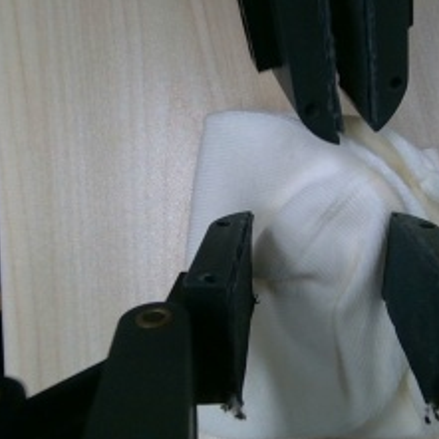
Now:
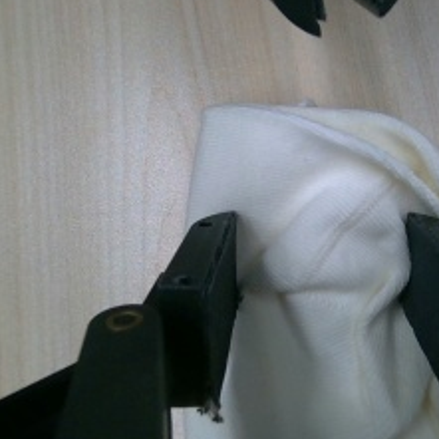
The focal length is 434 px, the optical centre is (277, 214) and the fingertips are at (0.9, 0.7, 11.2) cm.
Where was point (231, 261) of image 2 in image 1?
[248, 259]
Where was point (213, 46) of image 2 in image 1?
[225, 58]
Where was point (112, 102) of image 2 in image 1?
[134, 111]
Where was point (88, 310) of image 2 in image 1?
[116, 297]
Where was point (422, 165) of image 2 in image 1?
[400, 160]
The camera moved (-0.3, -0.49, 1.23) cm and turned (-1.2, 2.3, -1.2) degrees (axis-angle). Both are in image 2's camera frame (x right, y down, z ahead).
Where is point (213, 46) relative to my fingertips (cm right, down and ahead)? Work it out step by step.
Same point in image 1: (225, 58)
Lens distortion: small
Corrected for the turn = (225, 58) rotated by (1.2, -2.3, 1.2) degrees = (210, 46)
Parallax in x = 210 - 213 = -3 px, too small to triangulate
Depth by eye ≈ 13.7 cm
Right of the camera = (x - centre x) * depth / focal length = (213 - 277) * 13.7 / 434 = -2.0 cm
Down from the camera = (y - centre y) * depth / focal length = (46 - 214) * 13.7 / 434 = -5.3 cm
Offset = (right, down, depth) - fingertips = (-2.0, -5.3, 13.7) - (0.9, 0.7, 11.2) = (-2.9, -6.0, 2.5) cm
Is that point where the fingertips would close? no
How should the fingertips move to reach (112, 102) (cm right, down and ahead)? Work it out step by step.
Same point in image 1: (134, 111)
Lens distortion: small
Corrected for the turn = (134, 111) rotated by (1.2, -2.3, 1.2) degrees = (116, 97)
Parallax in y = 97 - 102 = -5 px, too small to triangulate
Depth by eye ≈ 13.6 cm
Right of the camera = (x - centre x) * depth / focal length = (112 - 277) * 13.6 / 434 = -5.2 cm
Down from the camera = (y - centre y) * depth / focal length = (102 - 214) * 13.6 / 434 = -3.5 cm
Offset = (right, down, depth) - fingertips = (-5.2, -3.5, 13.6) - (0.9, 0.7, 11.2) = (-6.1, -4.2, 2.4) cm
Is that point where the fingertips would close? no
